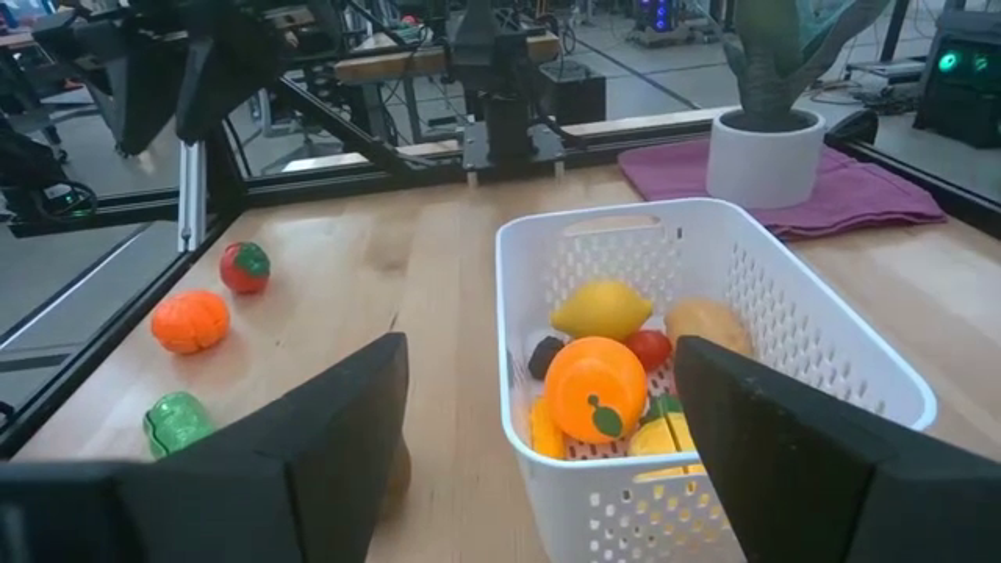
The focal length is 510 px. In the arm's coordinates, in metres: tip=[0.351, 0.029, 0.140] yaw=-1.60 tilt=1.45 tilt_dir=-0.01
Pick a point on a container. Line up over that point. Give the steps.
Container: at (790, 333)
Where the gripper would land: below the image
Offset right in the image ~ 0.127 m
Offset up in the image ~ 0.126 m
Image right, in the arm's axes = (cos(yaw), sin(yaw)) = (cos(-1.60), sin(-1.60)) = (-0.029, -1.000)
Image up, in the arm's axes = (-sin(yaw), cos(yaw)) = (1.000, -0.029)
Move = offset right * image right + offset up * image up = 0.127 * (-0.029, -1.000) + 0.126 * (1.000, -0.029) = (0.122, -0.131) m
Goal = tip + move = (0.351, 0.029) + (0.122, -0.131) = (0.473, -0.102) m
Distance to move = sqrt(0.122**2 + (-0.131)**2) = 0.179 m
Lined up already (within 0.02 m)? 0.179 >= 0.02, so no
